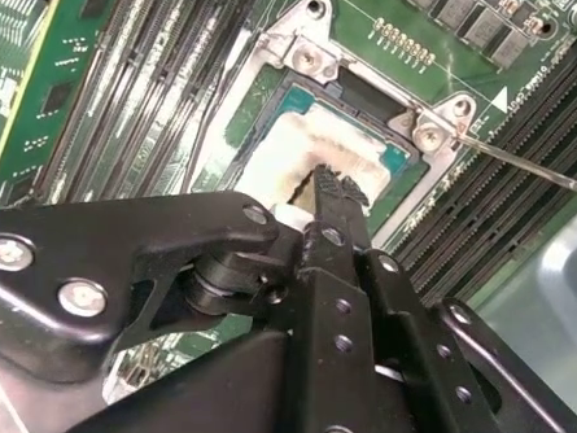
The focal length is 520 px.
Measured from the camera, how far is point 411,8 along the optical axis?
0.493 feet

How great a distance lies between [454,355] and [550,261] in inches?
4.54

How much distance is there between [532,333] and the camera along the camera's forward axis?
18.0 centimetres

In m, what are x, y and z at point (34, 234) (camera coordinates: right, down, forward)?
(-0.037, 0.003, 0.074)

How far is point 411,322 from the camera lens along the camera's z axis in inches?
3.94

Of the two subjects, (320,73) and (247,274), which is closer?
(247,274)

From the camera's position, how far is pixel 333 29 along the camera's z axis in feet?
0.502

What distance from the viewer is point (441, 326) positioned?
0.113 meters

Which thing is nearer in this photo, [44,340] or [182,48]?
[44,340]

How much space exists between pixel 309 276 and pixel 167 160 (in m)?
0.092

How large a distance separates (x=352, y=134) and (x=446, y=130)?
3.0 cm

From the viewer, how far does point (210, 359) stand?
0.075 metres

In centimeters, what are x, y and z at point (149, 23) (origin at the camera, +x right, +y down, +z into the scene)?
(-4.0, -5.6, 15.1)

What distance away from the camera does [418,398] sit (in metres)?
0.085

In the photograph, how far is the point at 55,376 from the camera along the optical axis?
66 millimetres

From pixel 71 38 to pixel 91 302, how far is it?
0.304 ft

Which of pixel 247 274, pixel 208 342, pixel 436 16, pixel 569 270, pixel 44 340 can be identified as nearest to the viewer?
pixel 44 340

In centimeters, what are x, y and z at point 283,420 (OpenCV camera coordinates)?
(-0.1, 2.7, 6.7)

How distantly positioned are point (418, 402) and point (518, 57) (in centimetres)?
11.8

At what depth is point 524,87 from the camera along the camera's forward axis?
162 millimetres

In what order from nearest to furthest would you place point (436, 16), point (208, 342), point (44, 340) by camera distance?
1. point (44, 340)
2. point (436, 16)
3. point (208, 342)
